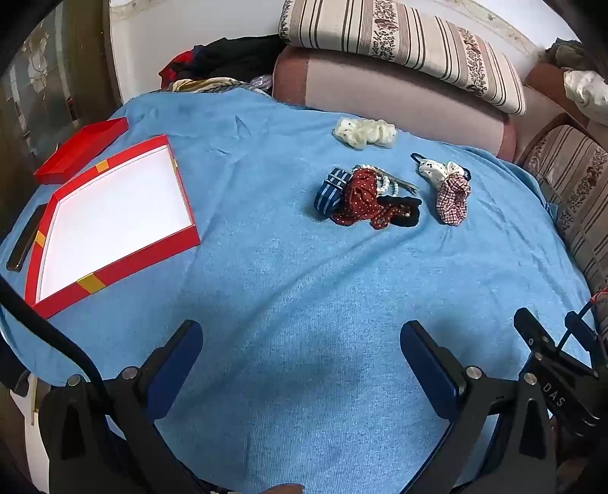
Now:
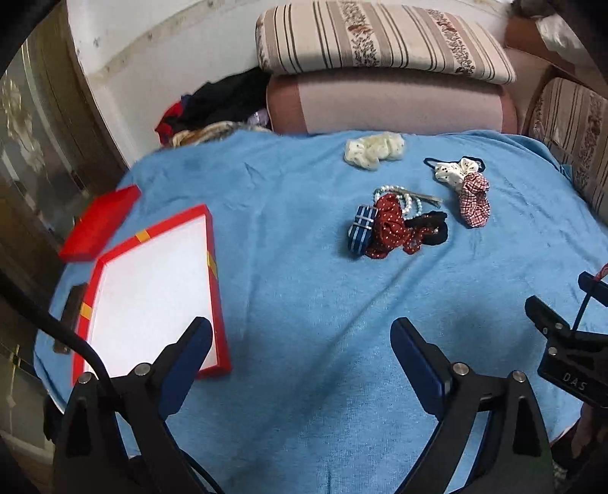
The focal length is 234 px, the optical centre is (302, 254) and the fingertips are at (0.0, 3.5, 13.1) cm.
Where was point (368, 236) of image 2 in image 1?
[337, 196]
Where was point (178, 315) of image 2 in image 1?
[132, 236]
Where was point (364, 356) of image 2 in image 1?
[307, 314]
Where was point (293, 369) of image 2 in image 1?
[231, 312]
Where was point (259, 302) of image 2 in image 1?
[213, 239]
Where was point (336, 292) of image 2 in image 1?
[292, 246]
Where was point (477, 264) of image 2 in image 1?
[442, 257]
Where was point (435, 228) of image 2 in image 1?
[406, 212]
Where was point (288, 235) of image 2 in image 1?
[259, 185]
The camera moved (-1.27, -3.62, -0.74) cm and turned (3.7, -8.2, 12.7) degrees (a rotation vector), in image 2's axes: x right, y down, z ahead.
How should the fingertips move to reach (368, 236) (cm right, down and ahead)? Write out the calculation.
Same point in image 1: (337, 196)
Lens distortion: small
Corrected for the turn = (337, 196) rotated by (-3.7, 8.2, -12.7) degrees = (359, 200)
Parallax in y = 200 − 236 = -36 px
Pixels from centre = 200 − 254 = -54 px
Depth = (focal length × move down − pixels from centre × move ahead) ÷ parallax = (234 × (-3.62) − (-54) × (-0.74)) ÷ (-36) = (-847.08 − 39.96) ÷ (-36) = -887.04 ÷ (-36) = 24.6 cm
Right of the camera ≈ 7.1 cm
Down from the camera ≈ -2.0 cm
From the fingertips = (right, down, depth) − fingertips = (7.1, -2.0, 24.6) − (0.0, 3.5, 13.1) = (7.1, -5.5, 11.5) cm
Between the fingers? no
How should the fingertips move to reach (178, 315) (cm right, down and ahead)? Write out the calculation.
Same point in image 1: (132, 236)
Lens distortion: too large to triangulate
Depth by eye ≈ 25.1 cm
Right of the camera ≈ -15.2 cm
Down from the camera ≈ 7.5 cm
From the fingertips = (right, down, depth) − fingertips = (-15.2, 7.5, 25.1) − (0.0, 3.5, 13.1) = (-15.2, 4.0, 12.0) cm
Between the fingers? no
